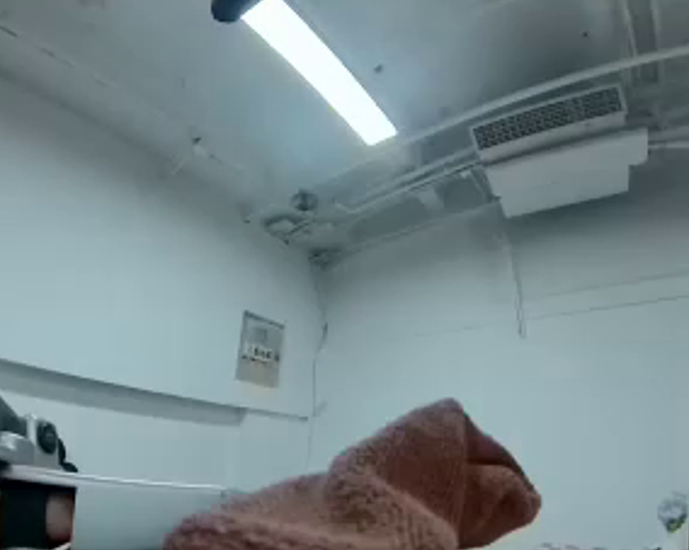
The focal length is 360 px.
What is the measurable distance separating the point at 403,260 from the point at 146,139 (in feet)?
7.26

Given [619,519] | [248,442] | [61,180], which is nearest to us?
[619,519]

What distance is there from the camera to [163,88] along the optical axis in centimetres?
210.7

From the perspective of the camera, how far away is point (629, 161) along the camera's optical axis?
1.86m

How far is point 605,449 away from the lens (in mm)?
1687

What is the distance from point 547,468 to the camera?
1.83m

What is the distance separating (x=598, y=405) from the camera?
1.82m

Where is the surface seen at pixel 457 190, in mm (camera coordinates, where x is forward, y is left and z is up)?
(2988, -918, 711)

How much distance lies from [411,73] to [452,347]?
1848mm

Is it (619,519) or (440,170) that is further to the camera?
(440,170)

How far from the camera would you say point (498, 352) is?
7.709 ft

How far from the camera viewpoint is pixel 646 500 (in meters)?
1.42

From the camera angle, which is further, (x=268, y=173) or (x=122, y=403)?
(x=268, y=173)

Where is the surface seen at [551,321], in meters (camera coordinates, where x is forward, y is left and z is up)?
(2.223, -1.363, -0.259)

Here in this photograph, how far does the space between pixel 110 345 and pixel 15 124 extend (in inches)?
57.97

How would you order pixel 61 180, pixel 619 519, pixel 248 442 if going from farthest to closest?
1. pixel 248 442
2. pixel 61 180
3. pixel 619 519

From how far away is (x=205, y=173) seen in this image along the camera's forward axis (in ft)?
8.94

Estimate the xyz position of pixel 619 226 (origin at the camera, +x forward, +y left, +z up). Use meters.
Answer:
(2.168, -1.821, 0.392)

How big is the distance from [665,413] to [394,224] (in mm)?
2443

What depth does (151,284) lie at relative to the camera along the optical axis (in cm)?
222.4

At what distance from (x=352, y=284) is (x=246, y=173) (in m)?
1.39

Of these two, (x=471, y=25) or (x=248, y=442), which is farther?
(x=248, y=442)

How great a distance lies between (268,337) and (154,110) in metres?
1.87
